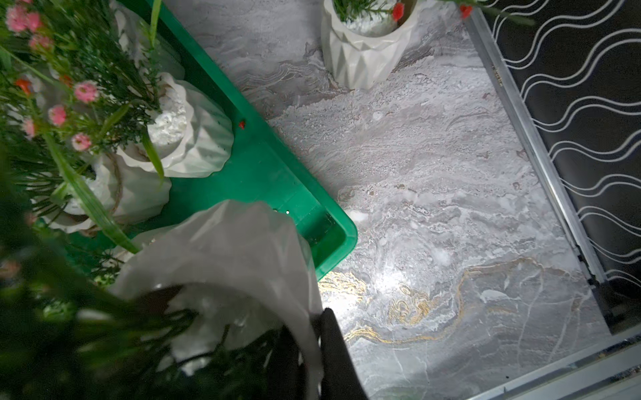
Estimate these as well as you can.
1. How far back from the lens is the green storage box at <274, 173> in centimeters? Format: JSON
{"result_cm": 27.0}
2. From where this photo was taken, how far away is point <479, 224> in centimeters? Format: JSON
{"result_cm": 26.2}
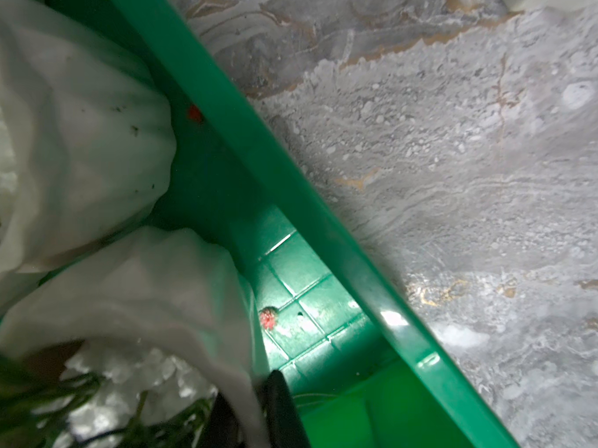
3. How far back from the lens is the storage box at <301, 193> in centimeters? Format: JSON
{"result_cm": 8.6}
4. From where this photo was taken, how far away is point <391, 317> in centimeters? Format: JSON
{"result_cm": 9.6}
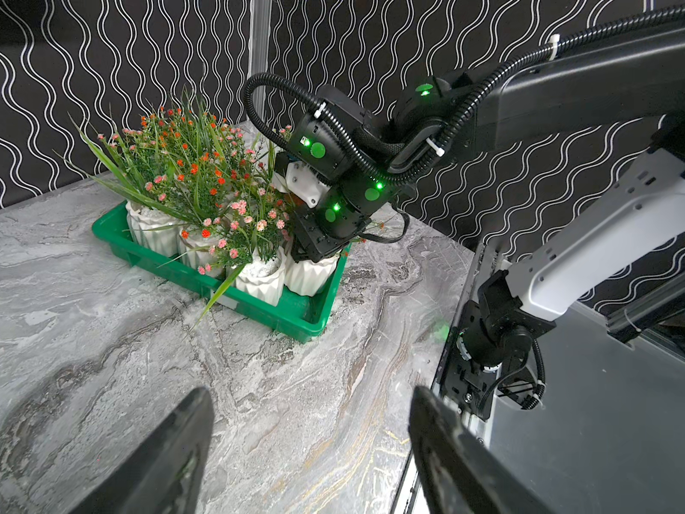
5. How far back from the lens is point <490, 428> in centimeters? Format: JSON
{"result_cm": 44.3}
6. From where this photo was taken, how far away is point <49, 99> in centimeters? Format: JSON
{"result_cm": 43.6}
